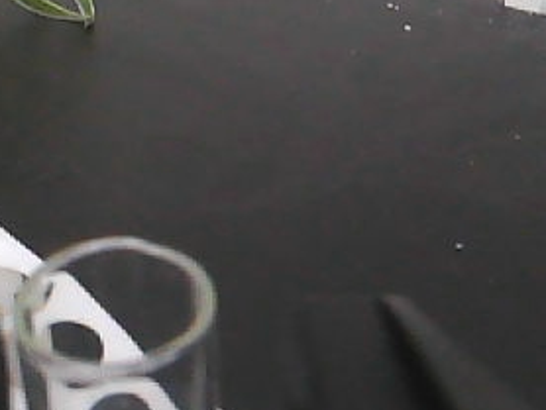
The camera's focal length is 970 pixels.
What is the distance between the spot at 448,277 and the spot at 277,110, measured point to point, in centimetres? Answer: Estimated: 16.1 centimetres.
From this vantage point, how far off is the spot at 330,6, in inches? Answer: Approximately 26.0 inches.
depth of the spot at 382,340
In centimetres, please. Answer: Roughly 10.3 centimetres.
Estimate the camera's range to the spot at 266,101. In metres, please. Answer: 0.533 metres, roughly.
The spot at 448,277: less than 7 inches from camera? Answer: no
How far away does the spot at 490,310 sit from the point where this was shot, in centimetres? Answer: 38.3 centimetres.
